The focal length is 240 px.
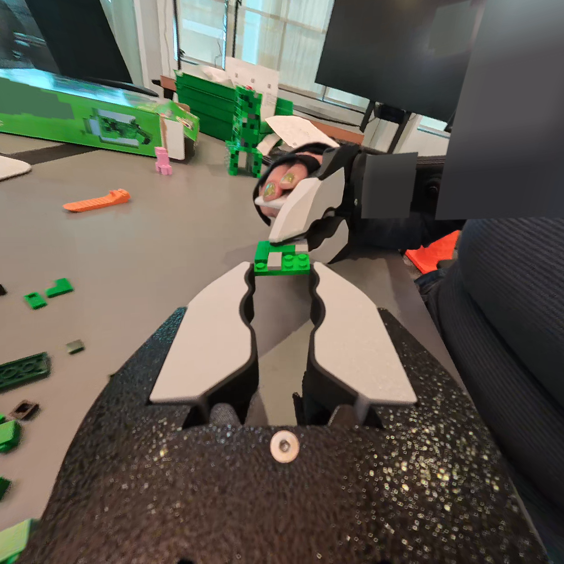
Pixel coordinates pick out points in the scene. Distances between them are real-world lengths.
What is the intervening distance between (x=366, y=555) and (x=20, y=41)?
13.296 ft

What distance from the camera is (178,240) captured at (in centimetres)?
28.0

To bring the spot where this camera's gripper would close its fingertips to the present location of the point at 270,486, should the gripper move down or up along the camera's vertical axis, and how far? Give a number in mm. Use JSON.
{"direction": "down", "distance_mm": 47}

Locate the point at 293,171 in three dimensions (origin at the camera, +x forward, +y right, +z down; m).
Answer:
(0.181, 0.009, -0.084)

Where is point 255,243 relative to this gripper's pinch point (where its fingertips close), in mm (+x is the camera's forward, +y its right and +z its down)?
(172, -35, -42)

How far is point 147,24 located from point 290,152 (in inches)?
185.44

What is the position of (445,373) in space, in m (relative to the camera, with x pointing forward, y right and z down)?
(0.069, 0.047, 0.027)

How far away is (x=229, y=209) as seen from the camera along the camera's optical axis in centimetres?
37.3

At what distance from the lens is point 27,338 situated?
0.522 feet

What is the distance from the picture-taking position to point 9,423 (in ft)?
0.388

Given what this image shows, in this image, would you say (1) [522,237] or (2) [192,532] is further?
(1) [522,237]

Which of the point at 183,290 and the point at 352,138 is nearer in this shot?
the point at 183,290

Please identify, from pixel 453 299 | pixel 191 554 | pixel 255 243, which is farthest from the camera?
pixel 255 243

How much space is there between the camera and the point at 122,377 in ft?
0.220

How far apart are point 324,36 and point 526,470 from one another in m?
4.617

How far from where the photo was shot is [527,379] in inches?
7.01

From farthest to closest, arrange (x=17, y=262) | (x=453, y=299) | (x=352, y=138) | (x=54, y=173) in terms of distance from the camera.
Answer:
(x=352, y=138), (x=54, y=173), (x=453, y=299), (x=17, y=262)

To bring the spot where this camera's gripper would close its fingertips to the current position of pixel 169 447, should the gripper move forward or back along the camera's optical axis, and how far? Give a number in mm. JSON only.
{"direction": "back", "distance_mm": 95}

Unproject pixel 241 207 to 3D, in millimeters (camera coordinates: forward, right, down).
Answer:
(390, -67, -123)

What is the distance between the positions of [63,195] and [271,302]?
30.0cm

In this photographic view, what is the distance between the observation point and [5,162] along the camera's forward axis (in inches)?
12.55

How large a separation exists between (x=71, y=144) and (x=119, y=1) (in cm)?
440.7

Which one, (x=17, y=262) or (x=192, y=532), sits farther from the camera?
(x=17, y=262)

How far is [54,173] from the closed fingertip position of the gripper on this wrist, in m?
0.405

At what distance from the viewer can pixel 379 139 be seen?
137.25 inches

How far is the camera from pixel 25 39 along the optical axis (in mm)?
2247

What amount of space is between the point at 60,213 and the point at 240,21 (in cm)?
456.4
